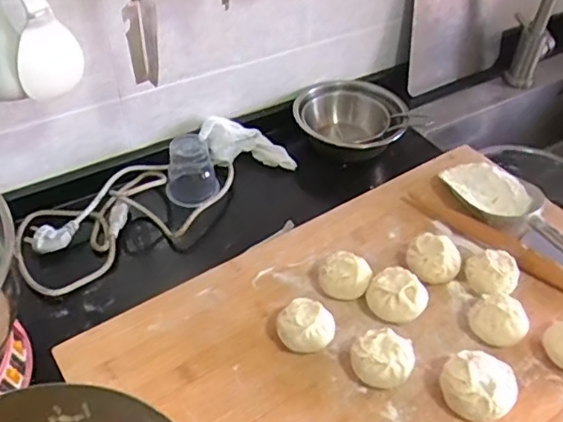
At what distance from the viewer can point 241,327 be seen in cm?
63.1

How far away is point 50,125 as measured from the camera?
0.714 meters

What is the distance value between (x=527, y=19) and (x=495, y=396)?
675mm

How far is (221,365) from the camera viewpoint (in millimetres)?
597

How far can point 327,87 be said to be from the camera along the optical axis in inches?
34.36

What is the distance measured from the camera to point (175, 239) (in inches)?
29.20

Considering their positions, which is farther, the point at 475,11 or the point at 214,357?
the point at 475,11

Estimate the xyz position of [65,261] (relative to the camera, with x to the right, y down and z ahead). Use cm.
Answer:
(-27.5, 6.4, 72.1)

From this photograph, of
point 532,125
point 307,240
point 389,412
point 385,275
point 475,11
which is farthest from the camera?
point 532,125

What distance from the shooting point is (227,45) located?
2.515 ft

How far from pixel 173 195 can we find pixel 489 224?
1.371 ft

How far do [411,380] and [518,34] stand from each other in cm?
65.5

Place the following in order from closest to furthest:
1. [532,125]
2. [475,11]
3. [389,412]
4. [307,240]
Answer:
[389,412]
[307,240]
[475,11]
[532,125]

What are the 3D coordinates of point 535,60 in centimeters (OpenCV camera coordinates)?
(44.4, -26.3, 99.0)

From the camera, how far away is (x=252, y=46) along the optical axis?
0.794 m

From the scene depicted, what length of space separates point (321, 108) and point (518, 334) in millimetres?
445

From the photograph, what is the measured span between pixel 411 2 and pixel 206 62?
0.343 m

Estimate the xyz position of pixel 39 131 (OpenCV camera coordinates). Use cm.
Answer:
(-30.4, -10.0, 71.2)

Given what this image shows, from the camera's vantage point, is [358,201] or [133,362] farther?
[358,201]

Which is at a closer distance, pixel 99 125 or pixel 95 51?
pixel 95 51

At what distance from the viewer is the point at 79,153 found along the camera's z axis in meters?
0.766

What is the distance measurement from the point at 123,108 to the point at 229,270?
10.46 inches

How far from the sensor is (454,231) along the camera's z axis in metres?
0.737
